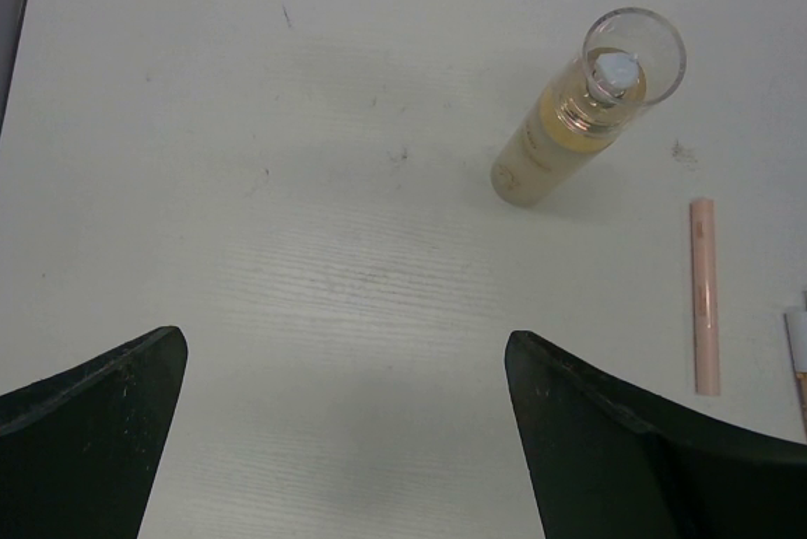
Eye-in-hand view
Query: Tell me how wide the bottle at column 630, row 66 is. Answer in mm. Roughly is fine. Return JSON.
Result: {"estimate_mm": 39}
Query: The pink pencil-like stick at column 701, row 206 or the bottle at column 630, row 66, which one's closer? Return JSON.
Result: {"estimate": "bottle"}
